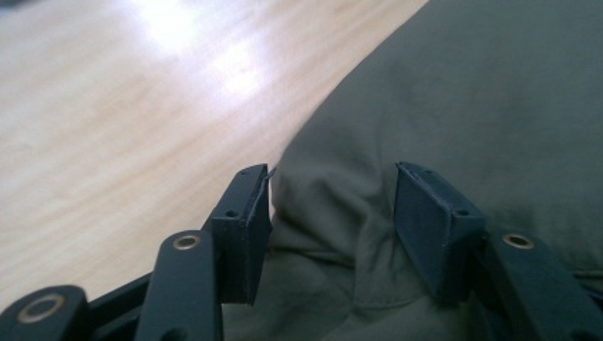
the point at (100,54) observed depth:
8.7 in
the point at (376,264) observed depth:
3.8 in
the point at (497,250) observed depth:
2.5 in
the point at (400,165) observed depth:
4.2 in
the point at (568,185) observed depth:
4.6 in
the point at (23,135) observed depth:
6.9 in
